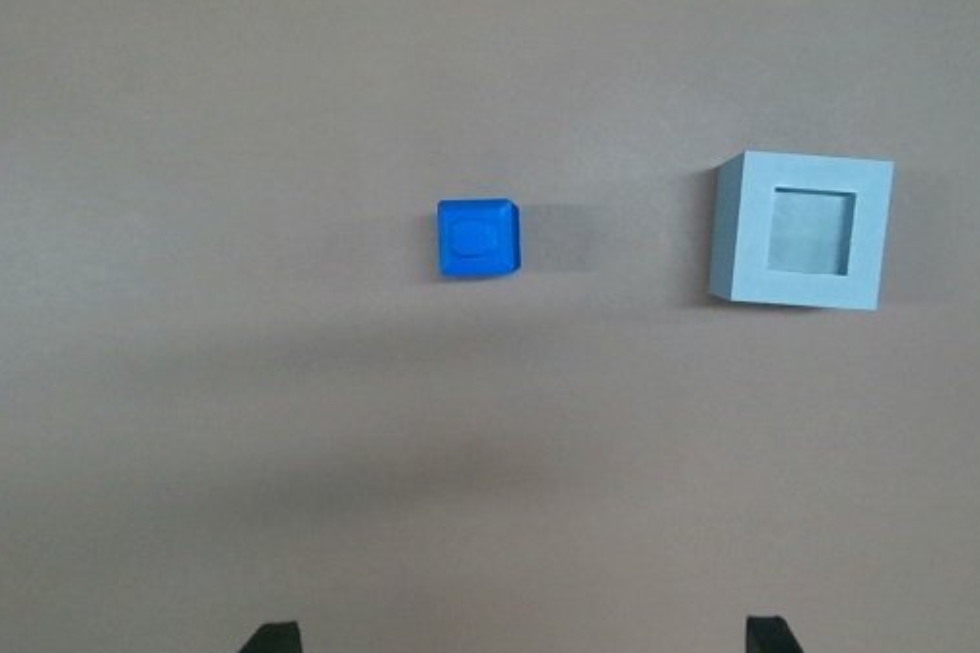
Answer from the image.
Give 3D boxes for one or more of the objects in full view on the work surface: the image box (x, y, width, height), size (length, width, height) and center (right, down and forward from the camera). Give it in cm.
1. light blue square block: [710, 152, 184, 157], [9.8, 9.0, 8.0], [19.5, -6.2, 47.7] cm

